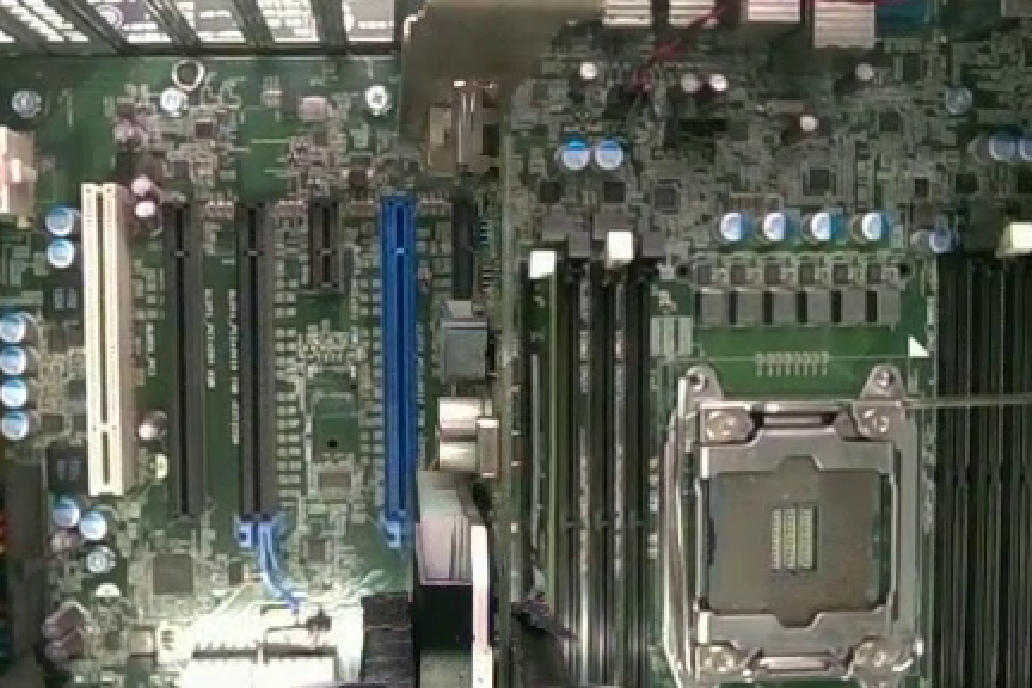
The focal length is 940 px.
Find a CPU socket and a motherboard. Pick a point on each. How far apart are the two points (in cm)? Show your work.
CPU socket: at (789, 533), depth ≈ 27.5 cm
Motherboard: at (736, 311), depth ≈ 26.9 cm
Gap across the image ≈ 6.7 cm
Depth gap = 27.5 - 26.9 = 0.6 cm
Total distance = sqrt(gap across the image^2 + depth gap^2) = sqrt(6.7^2 + 0.6^2) = 6.7 cm
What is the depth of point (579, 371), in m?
0.27
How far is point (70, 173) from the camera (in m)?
0.27
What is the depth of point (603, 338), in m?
0.27
